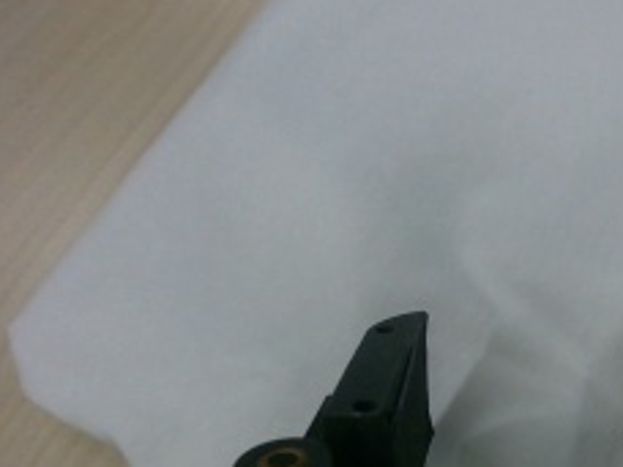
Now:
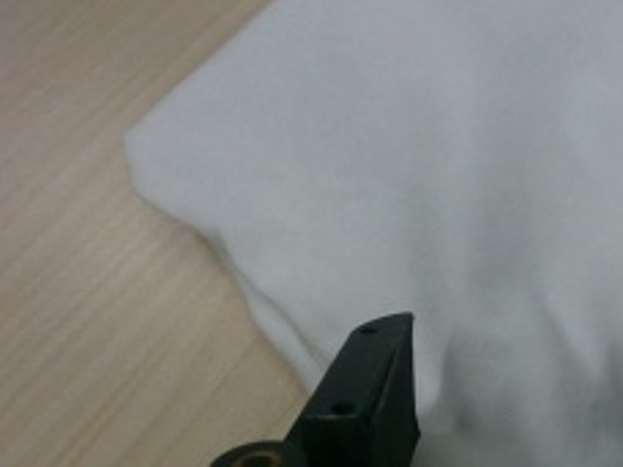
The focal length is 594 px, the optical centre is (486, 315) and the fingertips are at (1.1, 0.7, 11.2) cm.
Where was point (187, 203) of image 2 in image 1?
[78, 404]
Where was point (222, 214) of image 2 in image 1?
[116, 414]
